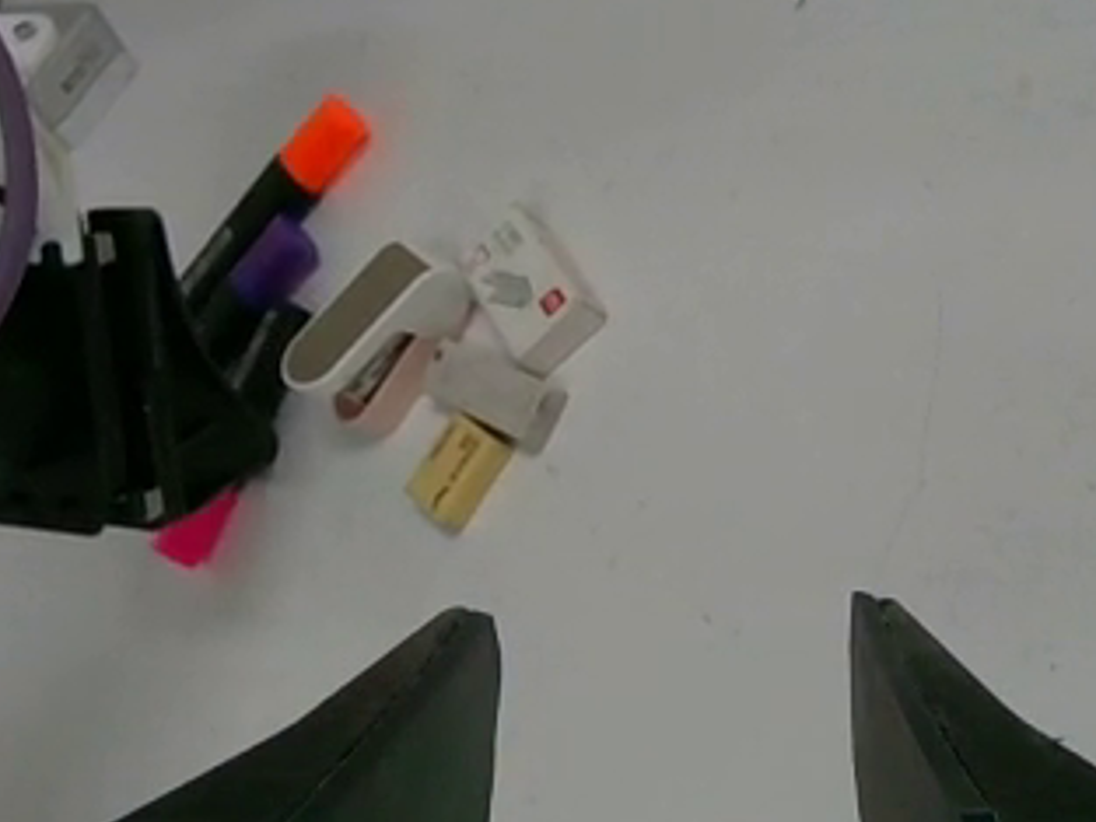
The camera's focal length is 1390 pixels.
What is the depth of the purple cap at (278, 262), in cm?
51.9
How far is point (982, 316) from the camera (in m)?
0.38
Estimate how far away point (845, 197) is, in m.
0.42
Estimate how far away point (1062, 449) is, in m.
0.36
